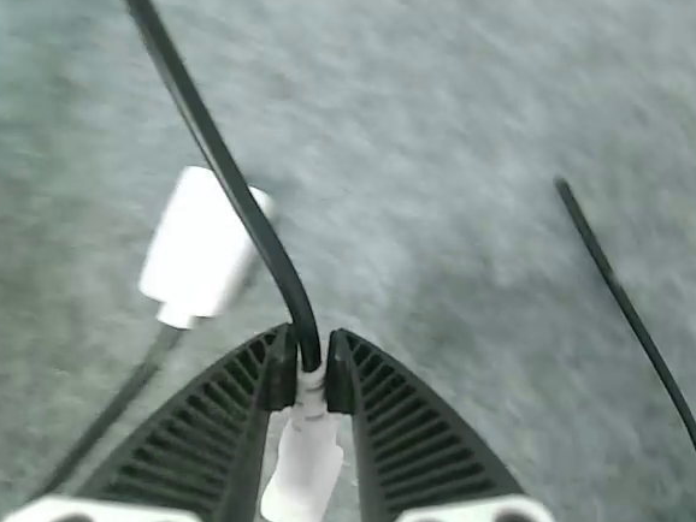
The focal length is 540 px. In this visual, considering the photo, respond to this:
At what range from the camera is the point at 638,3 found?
0.229 m

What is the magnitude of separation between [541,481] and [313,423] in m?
0.108

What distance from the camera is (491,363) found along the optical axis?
0.202 m

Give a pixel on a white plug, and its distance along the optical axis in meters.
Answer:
[302, 464], 0.135 meters

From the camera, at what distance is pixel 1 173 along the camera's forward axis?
21.7 cm

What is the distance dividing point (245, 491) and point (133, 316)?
134mm

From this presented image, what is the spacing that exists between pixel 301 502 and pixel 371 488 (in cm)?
6.1

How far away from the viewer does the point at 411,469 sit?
0.286 ft

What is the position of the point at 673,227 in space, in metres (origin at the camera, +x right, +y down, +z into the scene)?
(0.127, -0.013, 0.211)

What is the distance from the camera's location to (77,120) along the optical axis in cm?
22.1

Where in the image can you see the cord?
[214,147]

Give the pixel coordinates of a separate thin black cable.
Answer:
(633, 324)

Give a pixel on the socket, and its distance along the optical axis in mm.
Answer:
(202, 247), 190 mm

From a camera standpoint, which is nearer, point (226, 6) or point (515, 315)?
point (515, 315)

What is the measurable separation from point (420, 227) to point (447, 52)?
3.01 inches

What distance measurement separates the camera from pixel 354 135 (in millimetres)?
219

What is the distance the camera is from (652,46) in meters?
0.226

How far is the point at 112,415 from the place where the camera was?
201 millimetres

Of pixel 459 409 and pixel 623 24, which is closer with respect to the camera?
pixel 459 409

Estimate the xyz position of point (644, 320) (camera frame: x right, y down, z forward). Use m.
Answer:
(0.112, 0.022, 0.204)
